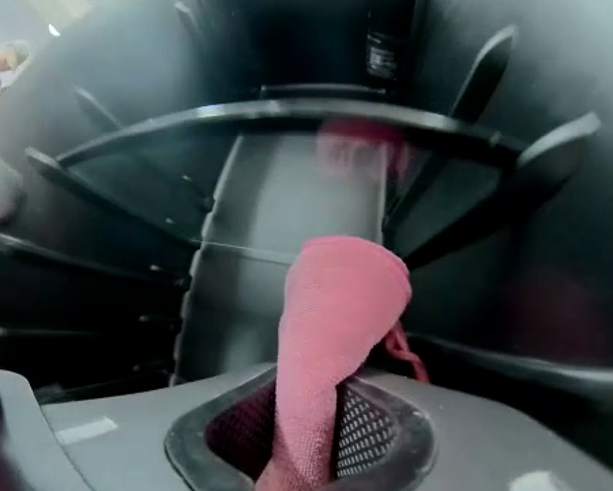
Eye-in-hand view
[request] Find the distance between the surface at <217, 336> and the camera. In centimetres, please. Number only.
[reply] 27.7
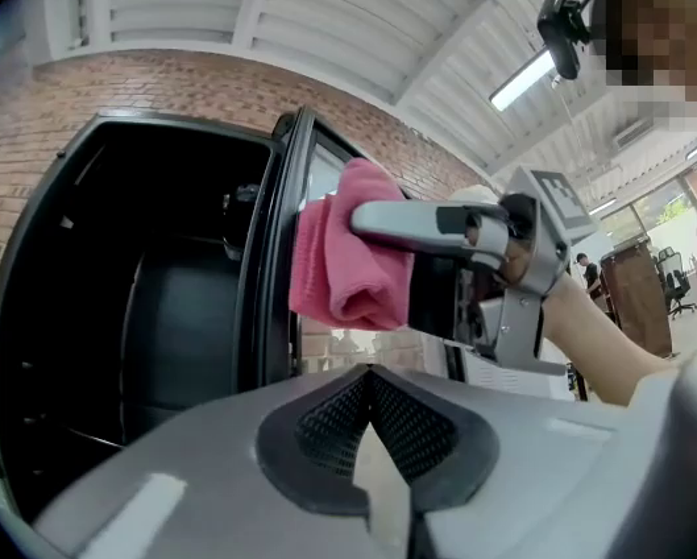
[request] Find the distance between the cloth near <352, 260> and the camera. In centimetres, please. Number only.
[reply] 11.6
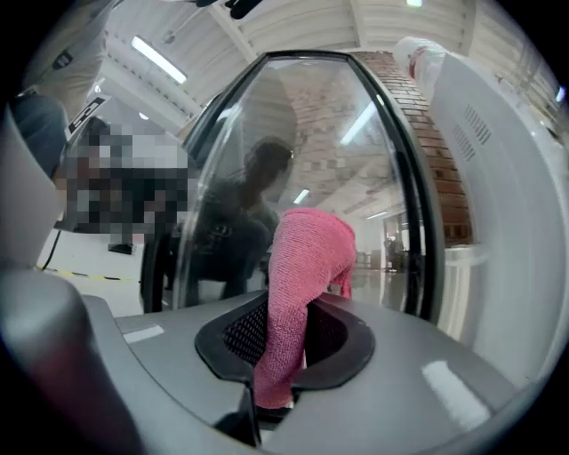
[request] Find the distance between the cloth near <308, 267> and the camera. In centimetres, please. Number only.
[reply] 8.4
